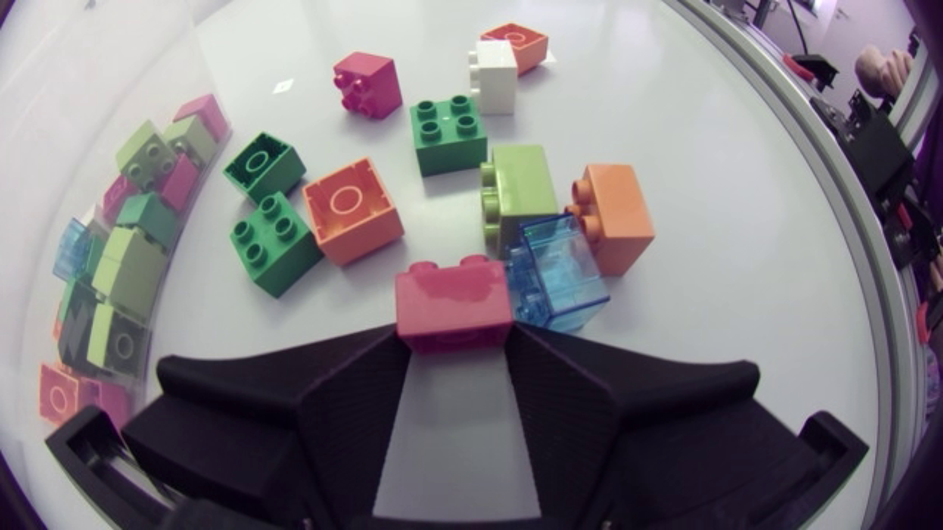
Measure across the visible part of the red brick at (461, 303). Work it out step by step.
True size: about 3.3 cm
Endpoints: (397, 311), (508, 299)
Size in the image = sqrt((508 - 397)^2 + (311 - 299)^2) = 112 px
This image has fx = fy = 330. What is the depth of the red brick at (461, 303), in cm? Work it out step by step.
Depth = focal length * true size / size in the image = 330 * 3.3 / 112 = 9.7 cm
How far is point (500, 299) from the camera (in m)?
0.098
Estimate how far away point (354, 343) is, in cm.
7.0
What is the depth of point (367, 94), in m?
0.164
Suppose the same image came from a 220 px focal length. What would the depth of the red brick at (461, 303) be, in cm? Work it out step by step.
Depth = focal length * true size / size in the image = 220 * 3.3 / 112 = 6.5 cm
